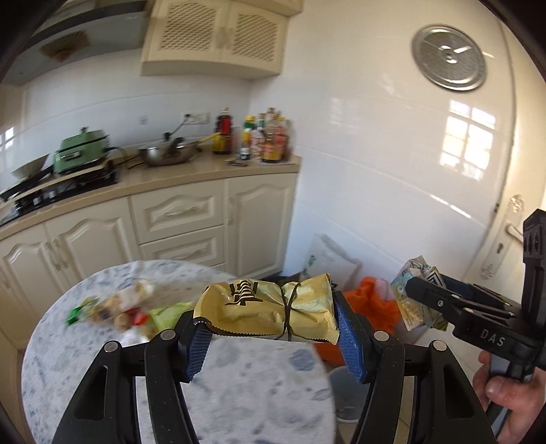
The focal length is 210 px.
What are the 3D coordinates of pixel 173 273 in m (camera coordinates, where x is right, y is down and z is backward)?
(-0.207, 0.072, -0.398)

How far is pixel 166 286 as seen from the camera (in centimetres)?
36.5

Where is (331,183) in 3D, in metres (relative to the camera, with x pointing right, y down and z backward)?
(0.255, -0.241, -0.888)

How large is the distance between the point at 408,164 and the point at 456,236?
0.292 meters

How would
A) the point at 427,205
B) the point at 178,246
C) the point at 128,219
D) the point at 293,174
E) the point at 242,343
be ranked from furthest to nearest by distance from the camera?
the point at 293,174 > the point at 178,246 > the point at 128,219 > the point at 427,205 > the point at 242,343

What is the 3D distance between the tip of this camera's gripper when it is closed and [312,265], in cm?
83.9

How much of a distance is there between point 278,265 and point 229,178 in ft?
2.199

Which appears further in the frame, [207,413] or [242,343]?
[242,343]

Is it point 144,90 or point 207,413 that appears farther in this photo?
point 144,90

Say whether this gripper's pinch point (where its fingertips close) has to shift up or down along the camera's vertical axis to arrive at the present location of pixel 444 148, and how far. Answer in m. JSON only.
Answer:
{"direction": "up", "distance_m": 0.319}

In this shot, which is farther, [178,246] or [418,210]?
[178,246]

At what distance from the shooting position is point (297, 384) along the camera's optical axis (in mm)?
240

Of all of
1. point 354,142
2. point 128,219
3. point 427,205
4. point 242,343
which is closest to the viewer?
point 242,343

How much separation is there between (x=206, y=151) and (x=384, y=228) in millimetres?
1028

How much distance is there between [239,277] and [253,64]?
1168mm

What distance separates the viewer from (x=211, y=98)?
1.048m

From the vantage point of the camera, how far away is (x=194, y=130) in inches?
43.23

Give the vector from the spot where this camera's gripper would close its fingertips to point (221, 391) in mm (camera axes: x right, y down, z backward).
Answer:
(-69, 166, -90)

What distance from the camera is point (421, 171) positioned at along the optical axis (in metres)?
0.552

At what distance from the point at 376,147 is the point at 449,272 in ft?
1.713

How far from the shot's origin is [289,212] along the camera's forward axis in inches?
45.20

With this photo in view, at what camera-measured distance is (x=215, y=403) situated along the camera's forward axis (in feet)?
0.665

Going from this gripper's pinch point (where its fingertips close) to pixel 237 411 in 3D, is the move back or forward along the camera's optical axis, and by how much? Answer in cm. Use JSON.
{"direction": "forward", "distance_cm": 6.8}

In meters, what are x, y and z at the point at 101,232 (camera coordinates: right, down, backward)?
(-0.641, -0.022, -0.597)

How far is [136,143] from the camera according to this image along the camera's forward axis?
924 mm

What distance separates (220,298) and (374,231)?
0.799 meters

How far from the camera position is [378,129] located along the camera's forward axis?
0.633 meters
